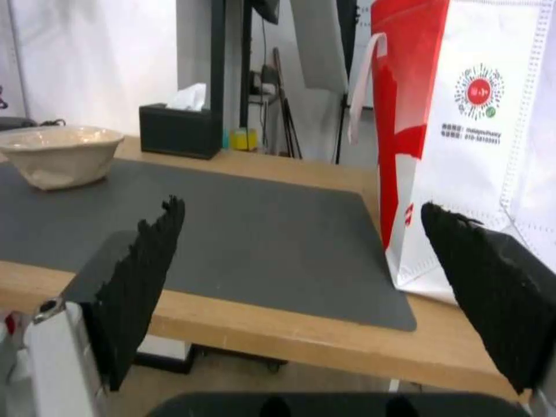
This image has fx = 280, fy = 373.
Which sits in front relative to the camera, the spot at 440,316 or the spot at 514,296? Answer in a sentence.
It's the spot at 514,296.

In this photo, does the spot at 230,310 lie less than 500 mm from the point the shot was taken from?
yes

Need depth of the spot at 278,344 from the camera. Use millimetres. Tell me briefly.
Depth: 297 mm.

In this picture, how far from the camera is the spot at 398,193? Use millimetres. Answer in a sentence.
I'd estimate 365 mm.

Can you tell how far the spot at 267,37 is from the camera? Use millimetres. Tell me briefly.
2854 mm, roughly.

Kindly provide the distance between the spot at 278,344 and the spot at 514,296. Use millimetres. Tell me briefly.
Around 245 mm.

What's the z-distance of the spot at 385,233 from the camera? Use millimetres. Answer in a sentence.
The spot at 385,233 sits about 396 mm away.

